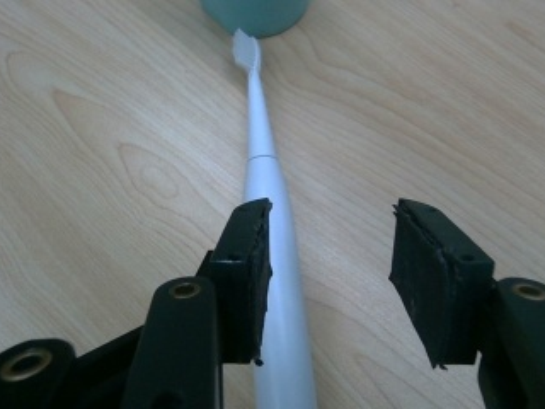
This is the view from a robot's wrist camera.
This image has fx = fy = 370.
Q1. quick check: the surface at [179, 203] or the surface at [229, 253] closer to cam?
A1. The surface at [229, 253]

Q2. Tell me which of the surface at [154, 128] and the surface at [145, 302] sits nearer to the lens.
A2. The surface at [145, 302]

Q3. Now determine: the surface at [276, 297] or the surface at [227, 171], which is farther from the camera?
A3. The surface at [227, 171]

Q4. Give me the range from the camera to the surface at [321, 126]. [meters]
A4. 0.209 m

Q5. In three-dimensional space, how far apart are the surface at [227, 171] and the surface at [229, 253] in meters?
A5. 0.131 m

